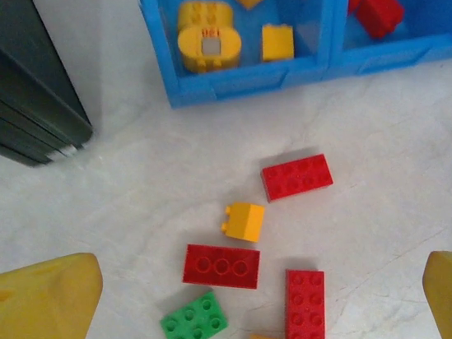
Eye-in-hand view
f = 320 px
- Splitting the image down the middle, would the right piece hold more or less of the black case at <33, 98> than the left piece?
- Less
- Would shoving the black case at <33, 98> leftward bring it closer to the middle of the picture?
- No
